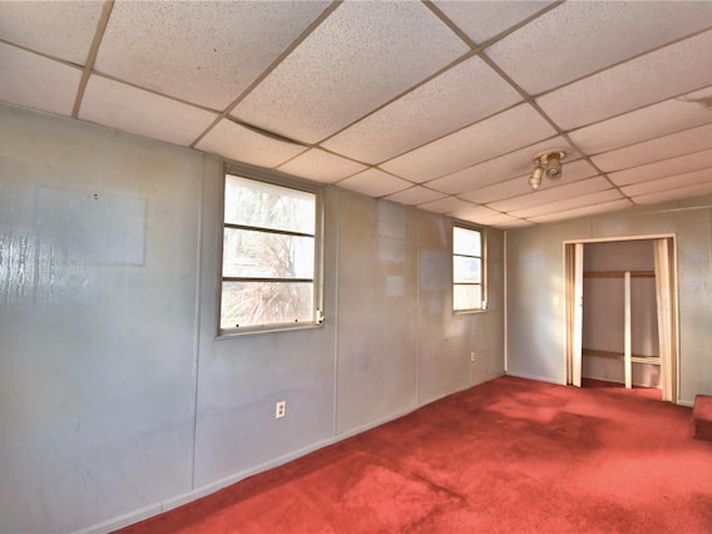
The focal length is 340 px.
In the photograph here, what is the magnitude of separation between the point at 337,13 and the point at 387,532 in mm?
2489

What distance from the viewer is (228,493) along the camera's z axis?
2.31 metres

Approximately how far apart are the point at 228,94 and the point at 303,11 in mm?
652

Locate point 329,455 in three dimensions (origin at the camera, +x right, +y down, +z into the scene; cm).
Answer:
(-21, 154, 277)

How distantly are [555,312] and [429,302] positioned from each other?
2.20m

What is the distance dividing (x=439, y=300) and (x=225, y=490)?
9.41 feet

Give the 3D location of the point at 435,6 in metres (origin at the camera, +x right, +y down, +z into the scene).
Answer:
(0.27, -0.87, 1.13)

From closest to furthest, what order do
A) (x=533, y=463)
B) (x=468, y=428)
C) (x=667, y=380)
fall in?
(x=533, y=463)
(x=468, y=428)
(x=667, y=380)

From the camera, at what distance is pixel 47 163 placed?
6.15 feet

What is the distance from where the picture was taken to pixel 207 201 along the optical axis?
2.38 metres

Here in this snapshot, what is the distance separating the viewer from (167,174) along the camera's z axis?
2.23m

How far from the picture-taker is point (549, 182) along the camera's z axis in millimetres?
2998

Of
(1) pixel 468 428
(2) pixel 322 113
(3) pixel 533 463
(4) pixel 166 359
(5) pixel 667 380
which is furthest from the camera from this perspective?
(5) pixel 667 380

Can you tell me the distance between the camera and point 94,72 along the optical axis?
150 cm

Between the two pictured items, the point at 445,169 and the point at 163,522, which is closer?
the point at 163,522

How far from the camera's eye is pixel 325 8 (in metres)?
1.15

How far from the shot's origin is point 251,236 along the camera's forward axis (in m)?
2.61

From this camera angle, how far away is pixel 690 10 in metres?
1.11

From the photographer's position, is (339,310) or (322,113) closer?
(322,113)

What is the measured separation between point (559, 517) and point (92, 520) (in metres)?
2.68

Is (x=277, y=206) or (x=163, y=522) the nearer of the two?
(x=163, y=522)

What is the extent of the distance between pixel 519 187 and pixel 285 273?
2.29m

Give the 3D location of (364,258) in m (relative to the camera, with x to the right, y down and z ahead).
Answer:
(0.09, -0.08, 3.30)
